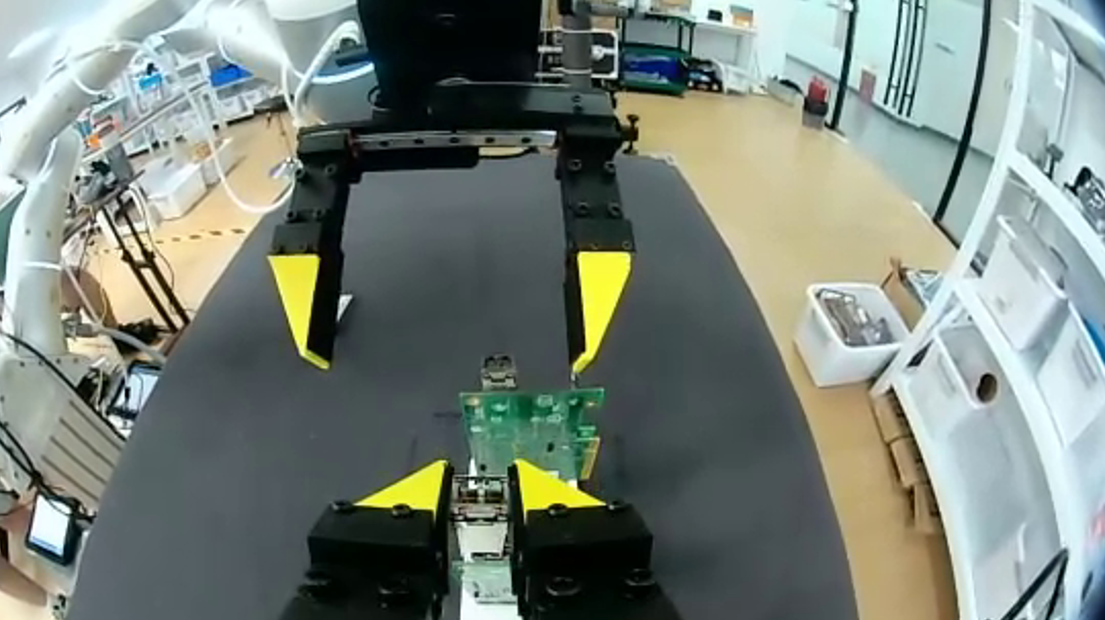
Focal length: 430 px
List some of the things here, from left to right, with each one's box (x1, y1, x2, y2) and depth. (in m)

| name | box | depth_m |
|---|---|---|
| white plastic bin | [147, 164, 207, 219] | 2.161 |
| white plastic bin | [794, 282, 909, 387] | 1.077 |

